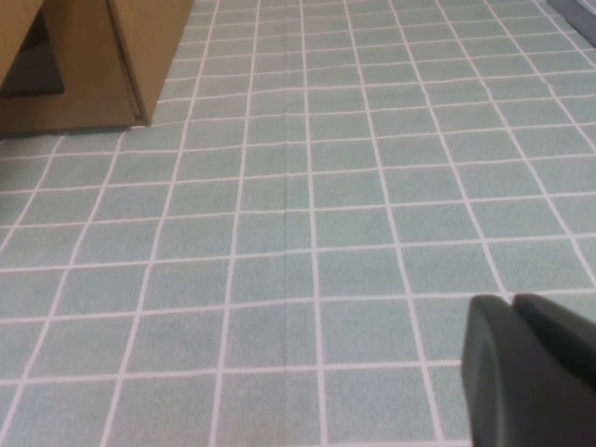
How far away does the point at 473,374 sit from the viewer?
10.4 centimetres

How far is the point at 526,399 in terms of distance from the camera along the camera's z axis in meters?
0.069

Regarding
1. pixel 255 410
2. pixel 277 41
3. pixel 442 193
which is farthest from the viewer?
pixel 277 41

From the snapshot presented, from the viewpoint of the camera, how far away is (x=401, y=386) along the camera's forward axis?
0.248m

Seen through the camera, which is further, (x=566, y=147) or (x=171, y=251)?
(x=566, y=147)

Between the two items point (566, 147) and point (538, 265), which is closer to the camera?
point (538, 265)

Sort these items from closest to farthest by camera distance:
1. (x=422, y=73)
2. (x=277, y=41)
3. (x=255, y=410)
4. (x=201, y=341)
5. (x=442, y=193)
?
(x=255, y=410)
(x=201, y=341)
(x=442, y=193)
(x=422, y=73)
(x=277, y=41)

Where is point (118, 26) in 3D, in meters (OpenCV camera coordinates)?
(-0.114, -0.135, 0.375)

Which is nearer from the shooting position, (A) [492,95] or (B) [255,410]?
(B) [255,410]

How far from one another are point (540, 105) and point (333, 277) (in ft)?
0.755

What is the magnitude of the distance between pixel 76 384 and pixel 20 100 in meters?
0.245

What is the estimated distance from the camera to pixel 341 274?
30.2 cm

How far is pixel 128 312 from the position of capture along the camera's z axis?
0.292 m

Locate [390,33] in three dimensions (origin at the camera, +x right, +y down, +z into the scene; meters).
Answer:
(0.094, -0.184, 0.530)

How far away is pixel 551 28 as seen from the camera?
20.28 inches

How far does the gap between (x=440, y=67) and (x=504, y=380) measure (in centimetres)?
43.7

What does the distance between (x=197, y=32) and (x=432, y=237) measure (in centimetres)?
36.3

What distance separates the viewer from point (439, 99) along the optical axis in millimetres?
434

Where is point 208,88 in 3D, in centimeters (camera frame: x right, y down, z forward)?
(-6.9, -11.8, 47.3)

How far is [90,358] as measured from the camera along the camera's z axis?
271 mm

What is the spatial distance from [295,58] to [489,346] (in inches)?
17.78

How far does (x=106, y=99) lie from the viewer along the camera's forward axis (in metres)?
0.411

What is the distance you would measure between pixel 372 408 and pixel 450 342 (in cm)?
5.1
